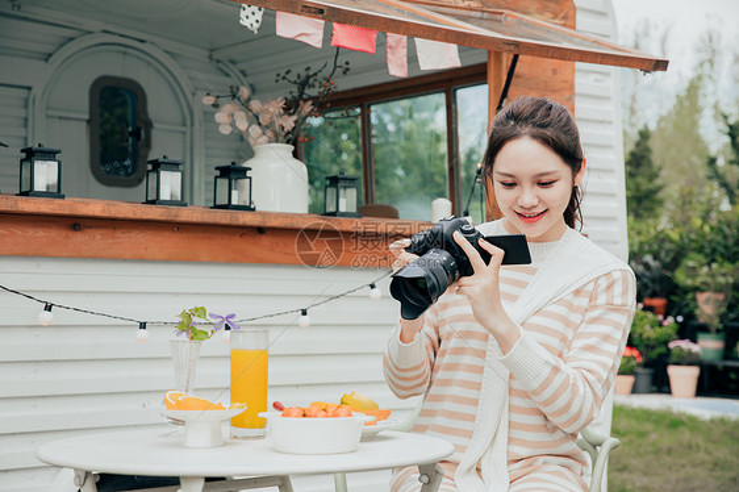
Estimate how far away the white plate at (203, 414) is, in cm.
165.0
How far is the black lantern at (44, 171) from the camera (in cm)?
269.9
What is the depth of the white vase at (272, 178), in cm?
364.1
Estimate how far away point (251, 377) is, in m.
1.801
